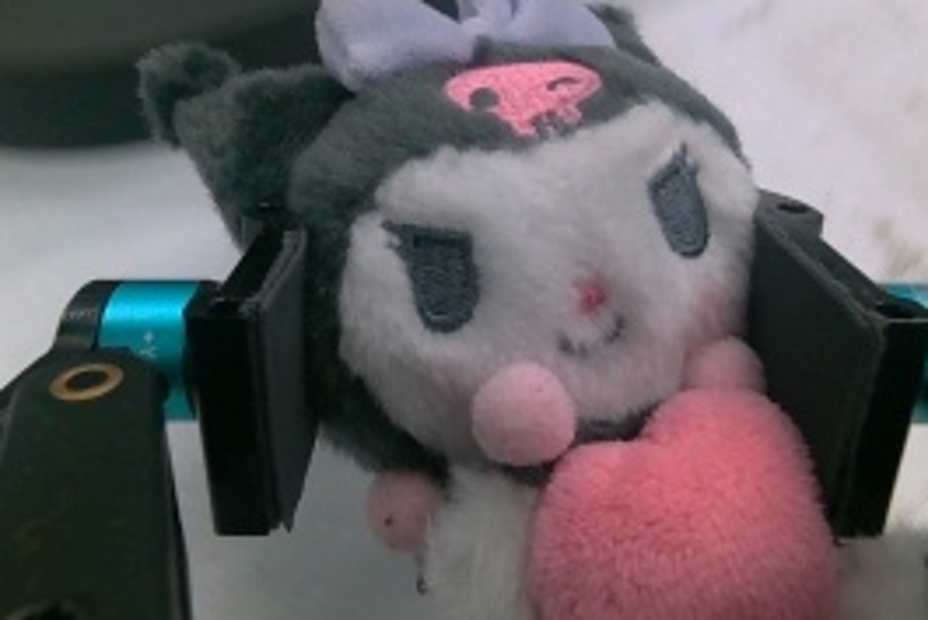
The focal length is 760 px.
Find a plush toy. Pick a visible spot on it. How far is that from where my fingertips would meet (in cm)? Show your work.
Where the fingertips would meet: at (520, 285), depth ≈ 11.4 cm
Plush toy: at (502, 169), depth ≈ 8.7 cm
Ahead = object depth - fingertip depth = 8.7 - 11.4 = -2.7 cm
Right of the fingertips ≈ -0.4 cm
Down from the fingertips ≈ -1.5 cm
Total distance = √(ahead² + right² + down²) = √((-2.7)² + (-0.4)² + (-1.5)²) = 3.1 cm
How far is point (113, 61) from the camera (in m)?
0.171
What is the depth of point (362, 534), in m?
0.141
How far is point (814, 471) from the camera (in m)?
0.079
